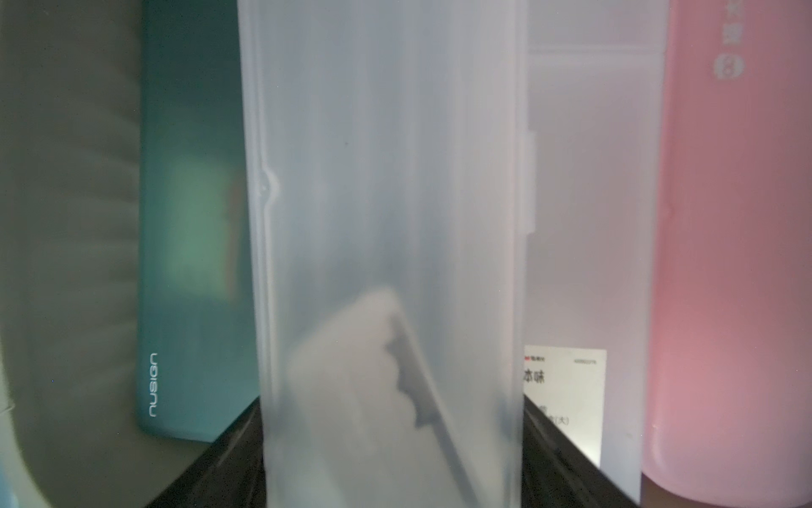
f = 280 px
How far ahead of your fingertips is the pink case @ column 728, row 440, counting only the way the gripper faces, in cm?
Roughly 1.4 centimetres.
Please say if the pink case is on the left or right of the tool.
Right.
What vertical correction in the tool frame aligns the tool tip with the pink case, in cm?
3.4 centimetres down.
